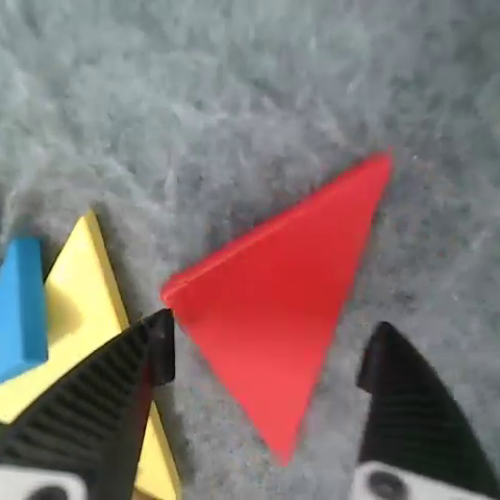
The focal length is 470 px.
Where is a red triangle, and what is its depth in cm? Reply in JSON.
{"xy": [288, 302], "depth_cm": 12.9}
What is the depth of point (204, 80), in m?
0.12
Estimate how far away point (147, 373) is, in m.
0.10
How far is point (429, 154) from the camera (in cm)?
12.4
